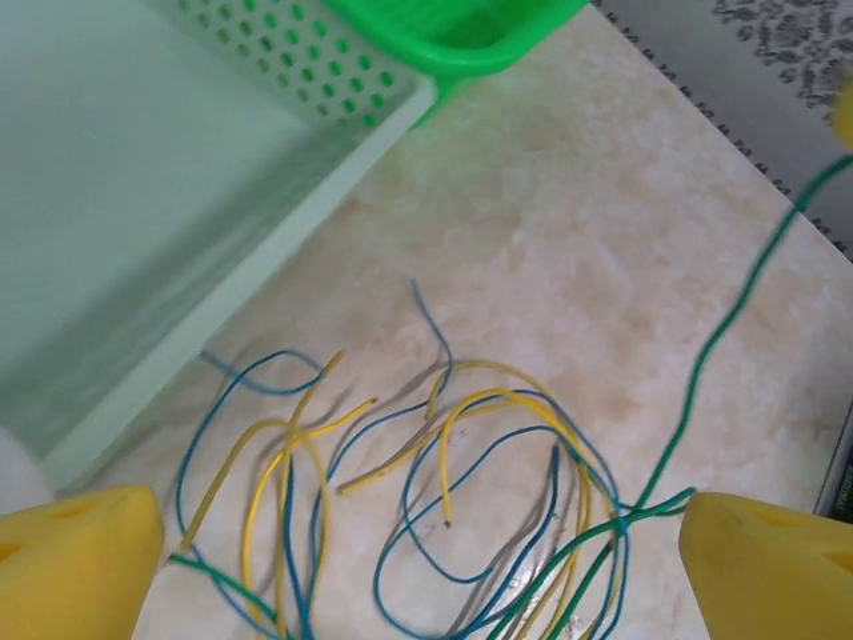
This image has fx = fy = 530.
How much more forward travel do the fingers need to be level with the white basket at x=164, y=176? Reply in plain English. That'd be 8.7 in.
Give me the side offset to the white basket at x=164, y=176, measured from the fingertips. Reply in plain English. 5.5 in to the left, roughly.
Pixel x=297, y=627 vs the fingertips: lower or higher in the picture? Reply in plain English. In the picture, pixel x=297, y=627 appears lower than the fingertips.
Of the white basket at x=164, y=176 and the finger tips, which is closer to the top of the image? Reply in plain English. The white basket at x=164, y=176 is closer to the top edge than the finger tips.
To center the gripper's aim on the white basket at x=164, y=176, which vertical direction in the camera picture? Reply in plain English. Up, in the image.
